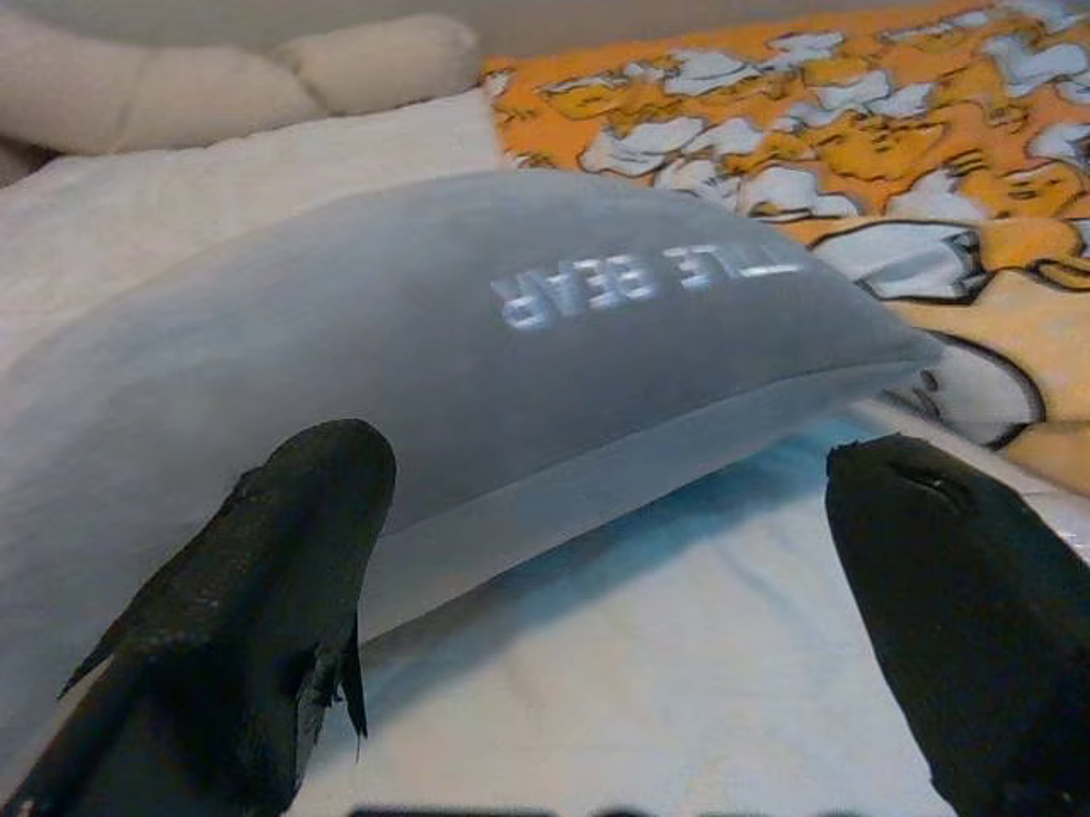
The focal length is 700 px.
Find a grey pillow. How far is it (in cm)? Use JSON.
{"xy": [510, 356], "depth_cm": 24.3}
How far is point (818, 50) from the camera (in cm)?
95.3
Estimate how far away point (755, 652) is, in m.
0.29
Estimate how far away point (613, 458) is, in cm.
27.2
